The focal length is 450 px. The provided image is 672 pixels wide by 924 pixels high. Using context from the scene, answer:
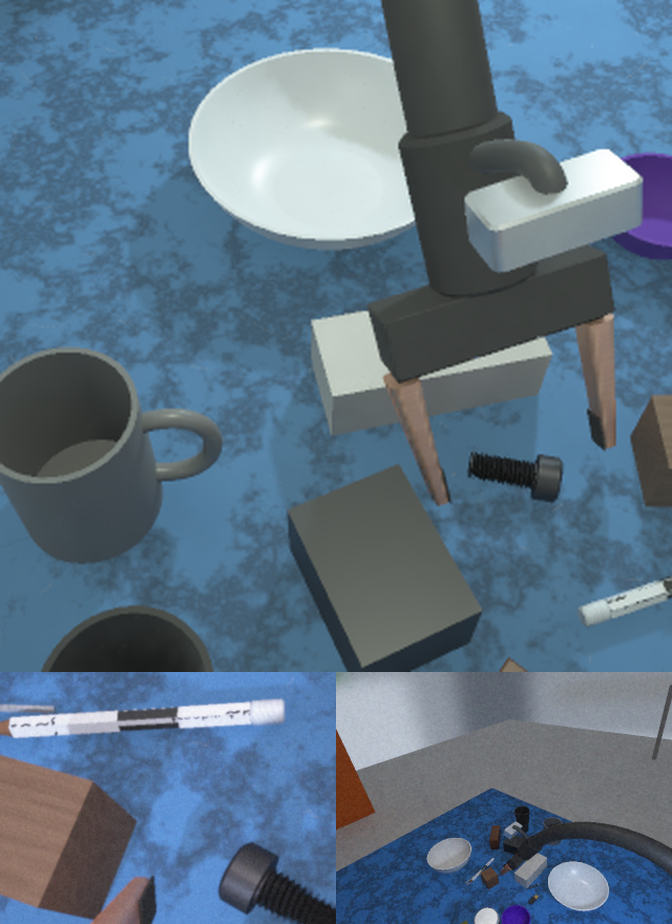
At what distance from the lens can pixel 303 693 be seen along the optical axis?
199 millimetres

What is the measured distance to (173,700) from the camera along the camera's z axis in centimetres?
21.5

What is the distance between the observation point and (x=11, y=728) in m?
0.22

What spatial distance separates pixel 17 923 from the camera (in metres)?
0.20

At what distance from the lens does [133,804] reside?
0.20 meters

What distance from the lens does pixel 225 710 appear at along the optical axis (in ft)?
0.64

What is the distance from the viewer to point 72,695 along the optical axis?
231 mm
